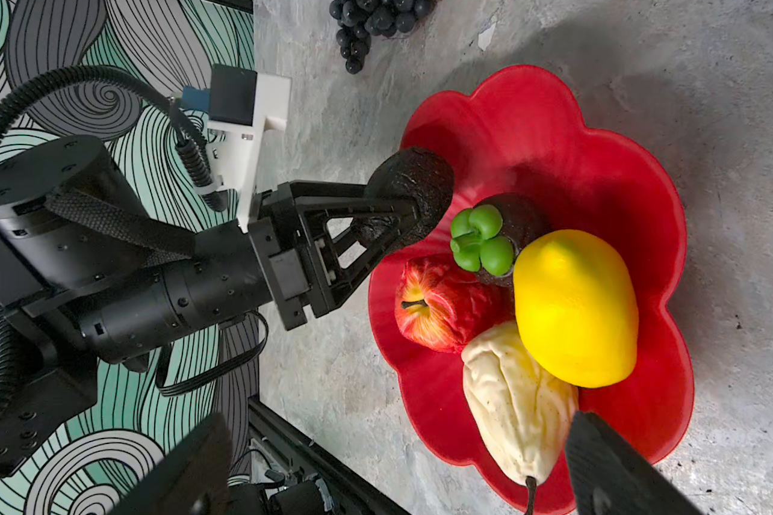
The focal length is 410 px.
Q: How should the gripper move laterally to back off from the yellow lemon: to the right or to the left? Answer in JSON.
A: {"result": "left"}
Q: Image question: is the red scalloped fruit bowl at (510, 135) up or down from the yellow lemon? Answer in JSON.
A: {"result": "up"}
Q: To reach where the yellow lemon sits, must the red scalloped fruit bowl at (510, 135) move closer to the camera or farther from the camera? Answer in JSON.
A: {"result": "closer"}
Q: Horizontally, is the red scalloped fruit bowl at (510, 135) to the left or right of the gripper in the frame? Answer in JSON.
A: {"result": "right"}
